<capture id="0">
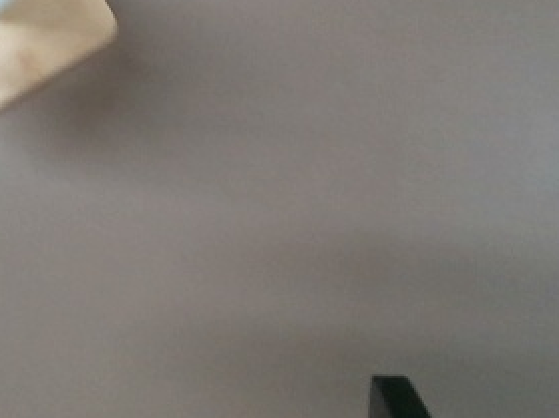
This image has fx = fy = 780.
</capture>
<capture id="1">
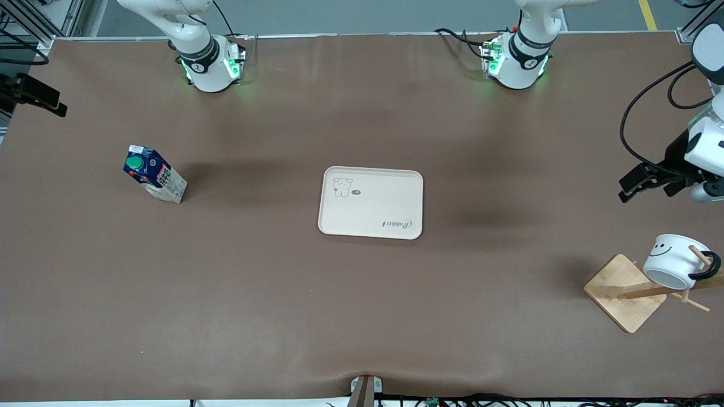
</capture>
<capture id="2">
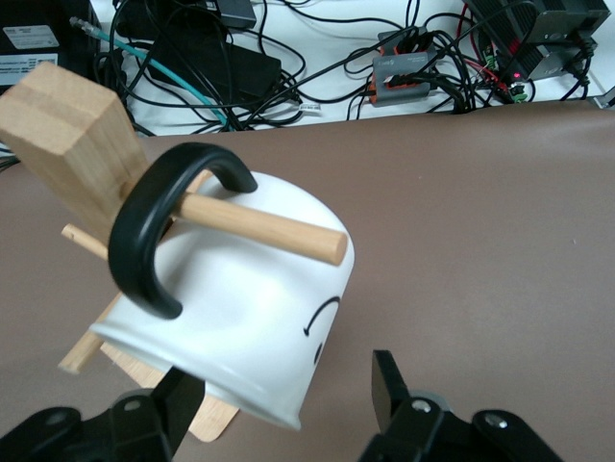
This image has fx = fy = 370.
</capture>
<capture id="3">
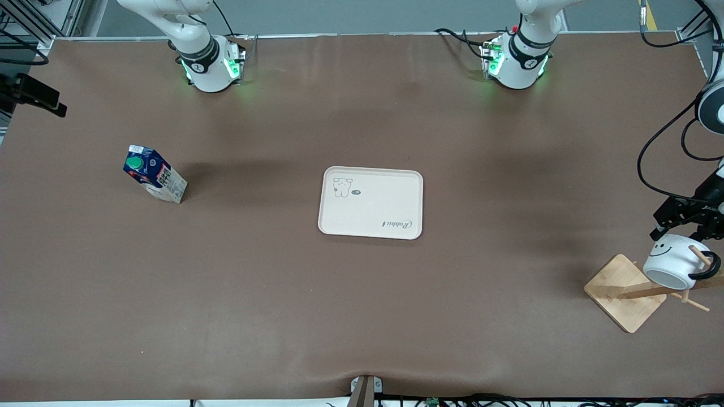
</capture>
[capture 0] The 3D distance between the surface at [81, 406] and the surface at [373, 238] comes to 22.5 centimetres.
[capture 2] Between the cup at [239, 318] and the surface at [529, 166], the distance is 57.3 centimetres.
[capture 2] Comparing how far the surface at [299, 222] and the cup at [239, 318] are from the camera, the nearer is the surface at [299, 222].
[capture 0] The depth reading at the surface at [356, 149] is 53.4 centimetres.
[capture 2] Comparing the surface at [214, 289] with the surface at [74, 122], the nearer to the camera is the surface at [74, 122].
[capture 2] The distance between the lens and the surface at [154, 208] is 10.9 centimetres.
